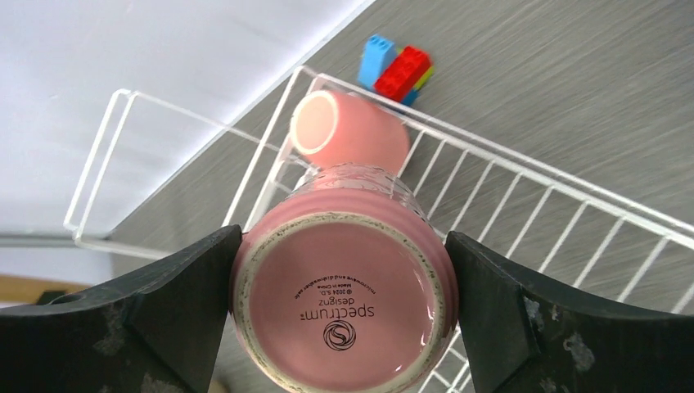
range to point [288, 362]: 11.5cm.
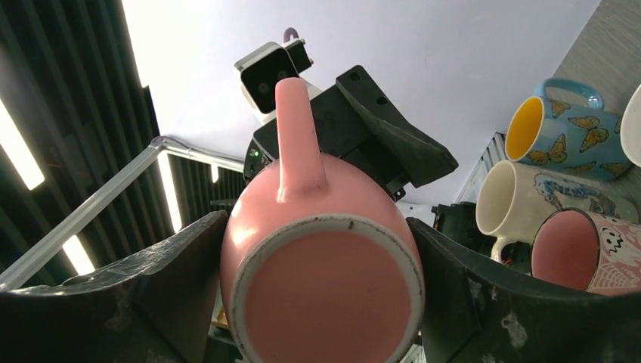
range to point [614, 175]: 38.4cm.
